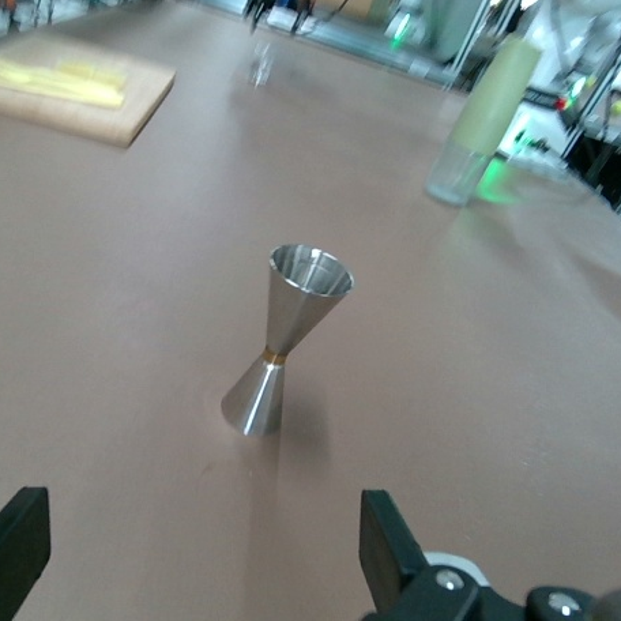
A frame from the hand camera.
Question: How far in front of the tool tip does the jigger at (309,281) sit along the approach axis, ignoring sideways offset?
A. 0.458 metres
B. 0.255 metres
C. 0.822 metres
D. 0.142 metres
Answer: D

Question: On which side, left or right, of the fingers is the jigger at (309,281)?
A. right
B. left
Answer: A

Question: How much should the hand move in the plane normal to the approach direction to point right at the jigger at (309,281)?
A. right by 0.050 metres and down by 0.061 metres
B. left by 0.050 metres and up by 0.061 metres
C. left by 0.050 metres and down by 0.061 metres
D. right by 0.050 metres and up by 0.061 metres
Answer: D

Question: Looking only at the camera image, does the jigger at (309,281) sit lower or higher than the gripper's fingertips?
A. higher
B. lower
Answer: A

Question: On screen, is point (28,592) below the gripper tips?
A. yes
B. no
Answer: A

